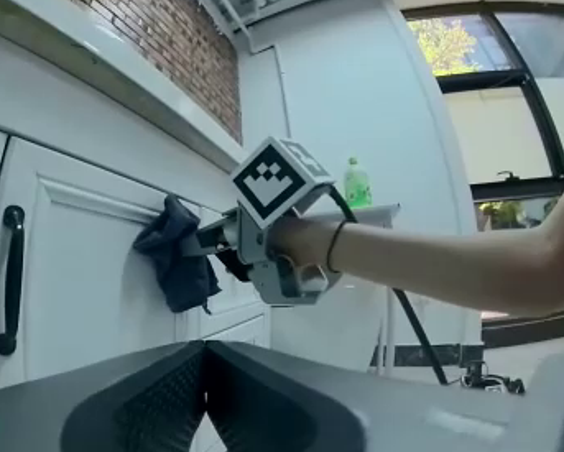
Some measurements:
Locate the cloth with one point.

(181, 252)

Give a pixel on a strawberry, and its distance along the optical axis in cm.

I can't spot any strawberry.

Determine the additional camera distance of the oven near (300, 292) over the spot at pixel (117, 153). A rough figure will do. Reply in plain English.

I can't spot any oven.

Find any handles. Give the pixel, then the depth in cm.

(13, 278), 11 centimetres

